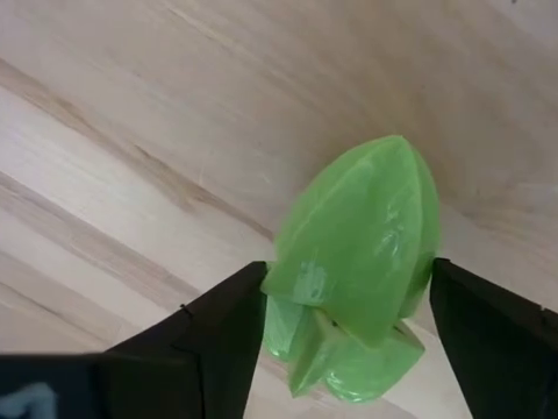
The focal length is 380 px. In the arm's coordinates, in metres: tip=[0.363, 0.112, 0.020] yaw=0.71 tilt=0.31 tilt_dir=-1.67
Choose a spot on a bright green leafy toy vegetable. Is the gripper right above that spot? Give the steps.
Bright green leafy toy vegetable: pixel (357, 240)
Spot straight below the gripper: (346, 275)
Gap right in the image ≈ 0.002 m
Gap up in the image ≈ 0.016 m
Image right, in the arm's axes = (cos(yaw), sin(yaw)) = (cos(0.71), sin(0.71)) = (0.758, 0.652)
Image up, in the arm's axes = (-sin(yaw), cos(yaw)) = (-0.652, 0.758)
Move = gap right × image right + gap up × image up = 0.002 × (0.758, 0.652) + 0.016 × (-0.652, 0.758) = (-0.009, 0.013) m
Target = tip + move = (0.363, 0.112) + (-0.009, 0.013) = (0.354, 0.125) m
Distance to move = √((-0.009)² + 0.013²) = 0.016 m
Lined up (within 0.02 m)? 0.016 < 0.02, so yes
